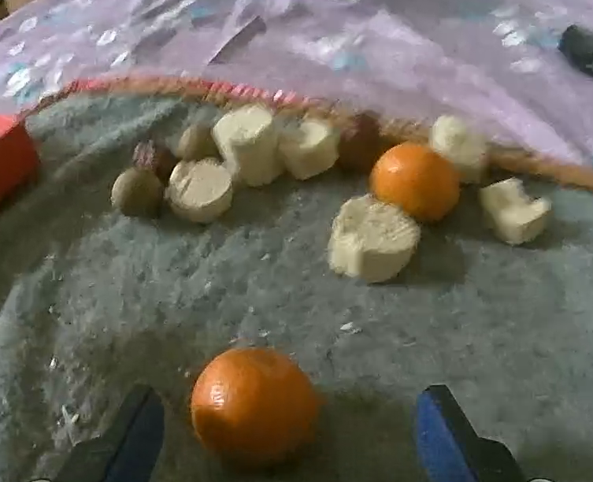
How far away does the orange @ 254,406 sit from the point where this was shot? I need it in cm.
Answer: 11.4 centimetres
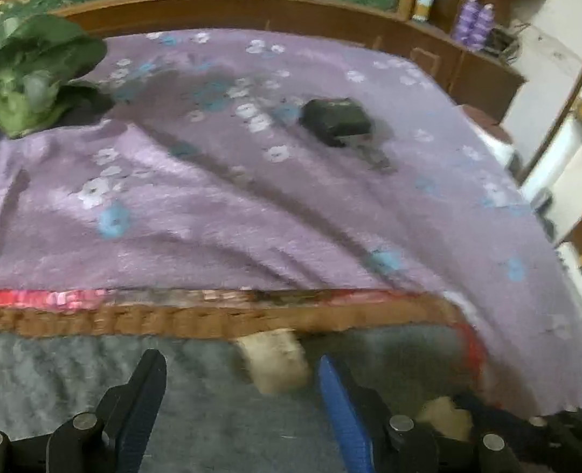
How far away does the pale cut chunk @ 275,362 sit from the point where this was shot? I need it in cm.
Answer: 11.8 centimetres
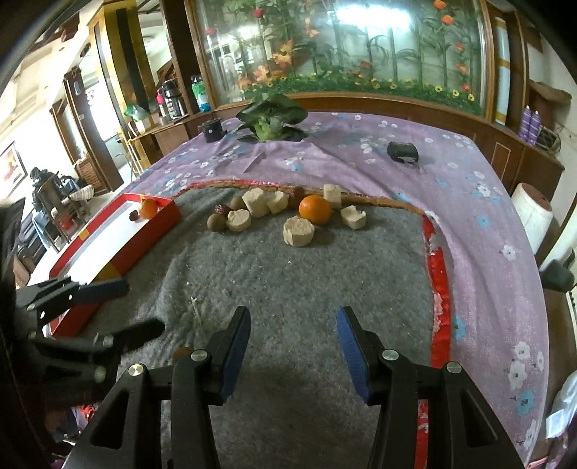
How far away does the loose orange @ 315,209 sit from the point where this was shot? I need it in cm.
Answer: 21.9 centimetres
